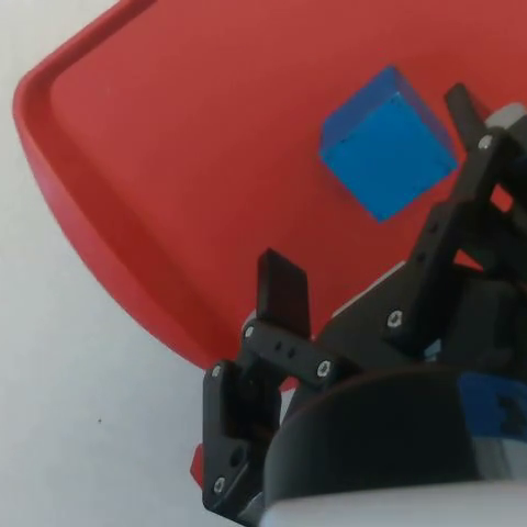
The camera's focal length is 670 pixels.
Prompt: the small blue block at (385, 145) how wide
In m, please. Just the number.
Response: 0.057

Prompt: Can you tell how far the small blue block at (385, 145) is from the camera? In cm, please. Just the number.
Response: 32.7

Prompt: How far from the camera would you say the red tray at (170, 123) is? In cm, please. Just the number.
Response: 38.1

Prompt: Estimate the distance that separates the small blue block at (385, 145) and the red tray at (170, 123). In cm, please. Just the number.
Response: 12.8

